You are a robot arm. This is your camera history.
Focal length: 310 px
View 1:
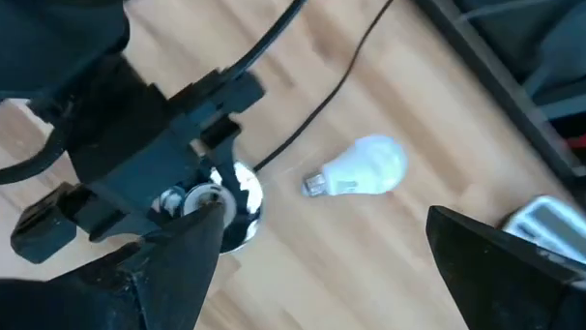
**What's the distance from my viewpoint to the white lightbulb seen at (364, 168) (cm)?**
30.3 cm.

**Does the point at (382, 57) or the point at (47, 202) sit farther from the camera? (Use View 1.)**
The point at (382, 57) is further away.

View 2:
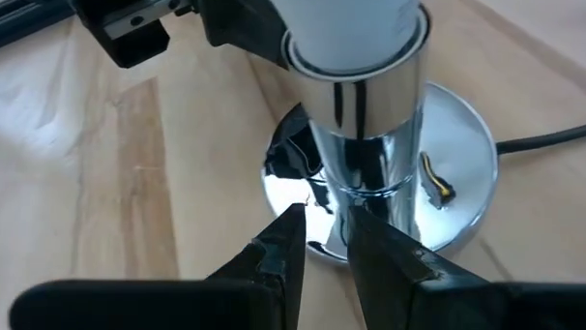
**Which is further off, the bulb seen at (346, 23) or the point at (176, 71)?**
The point at (176, 71), I'd say.

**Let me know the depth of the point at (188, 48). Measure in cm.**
Its depth is about 25.5 cm.

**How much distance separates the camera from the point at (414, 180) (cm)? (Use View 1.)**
The point at (414, 180) sits about 35.1 cm away.

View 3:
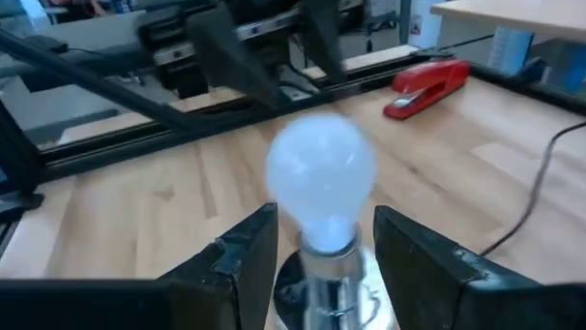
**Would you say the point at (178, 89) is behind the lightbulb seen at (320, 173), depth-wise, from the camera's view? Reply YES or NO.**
YES

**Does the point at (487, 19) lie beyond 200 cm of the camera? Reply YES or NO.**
NO

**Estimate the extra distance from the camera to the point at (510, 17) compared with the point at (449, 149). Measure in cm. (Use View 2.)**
Estimated 4.3 cm.

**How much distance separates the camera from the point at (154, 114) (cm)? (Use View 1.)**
About 15.5 cm.

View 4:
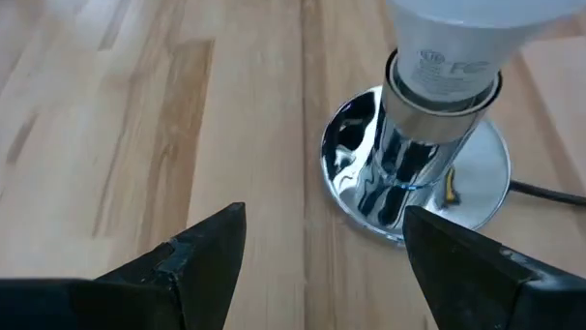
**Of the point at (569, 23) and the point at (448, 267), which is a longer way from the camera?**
the point at (569, 23)

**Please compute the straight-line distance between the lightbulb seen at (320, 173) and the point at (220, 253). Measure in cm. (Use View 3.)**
Roughly 5.4 cm.

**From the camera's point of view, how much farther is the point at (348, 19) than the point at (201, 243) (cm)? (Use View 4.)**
16.7 cm, approximately.

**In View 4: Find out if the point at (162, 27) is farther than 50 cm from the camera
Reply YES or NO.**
NO

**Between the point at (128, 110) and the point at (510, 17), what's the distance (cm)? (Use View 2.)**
About 25.8 cm apart.

